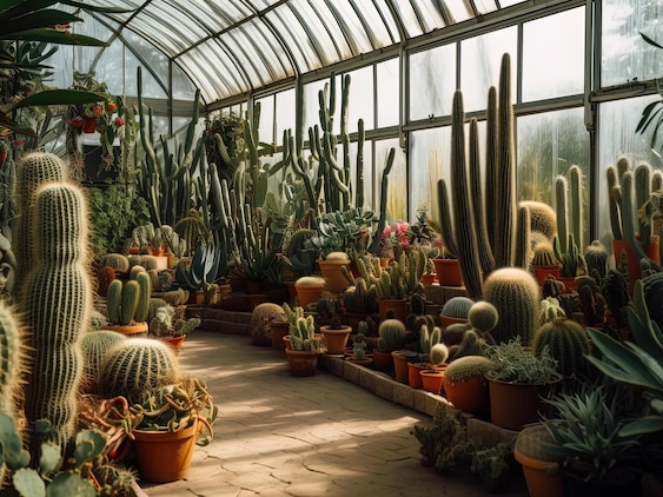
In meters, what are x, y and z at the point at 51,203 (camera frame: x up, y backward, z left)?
(0.18, -2.93, 1.12)

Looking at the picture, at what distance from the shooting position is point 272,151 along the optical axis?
12833 millimetres

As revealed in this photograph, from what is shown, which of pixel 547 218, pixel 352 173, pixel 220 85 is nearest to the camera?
pixel 547 218

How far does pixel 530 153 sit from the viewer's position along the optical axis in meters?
7.92

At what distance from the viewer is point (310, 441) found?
433 centimetres

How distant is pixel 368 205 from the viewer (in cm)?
1083

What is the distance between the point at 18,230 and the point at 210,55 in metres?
13.5

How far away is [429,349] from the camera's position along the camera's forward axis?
5146 mm

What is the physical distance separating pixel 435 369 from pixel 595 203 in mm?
3034

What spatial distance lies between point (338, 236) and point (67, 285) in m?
5.01

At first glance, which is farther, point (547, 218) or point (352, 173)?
point (352, 173)

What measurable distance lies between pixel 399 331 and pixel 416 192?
4.53 metres

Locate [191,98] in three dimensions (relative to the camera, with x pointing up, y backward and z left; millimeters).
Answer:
(3517, -17258, 3283)

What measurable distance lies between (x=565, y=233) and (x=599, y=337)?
11.3 ft

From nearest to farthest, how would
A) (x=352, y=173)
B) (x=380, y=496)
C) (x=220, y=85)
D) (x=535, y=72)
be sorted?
(x=380, y=496) → (x=535, y=72) → (x=352, y=173) → (x=220, y=85)

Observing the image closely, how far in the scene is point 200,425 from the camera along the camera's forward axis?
379cm

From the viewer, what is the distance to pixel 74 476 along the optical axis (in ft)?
7.78

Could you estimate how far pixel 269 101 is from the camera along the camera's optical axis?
14755mm

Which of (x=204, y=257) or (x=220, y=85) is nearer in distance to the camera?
(x=204, y=257)

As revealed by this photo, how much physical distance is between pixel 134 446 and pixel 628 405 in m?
2.34

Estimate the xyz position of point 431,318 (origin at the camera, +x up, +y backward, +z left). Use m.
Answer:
(-0.52, -5.51, -0.75)

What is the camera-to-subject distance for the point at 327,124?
28.8 ft
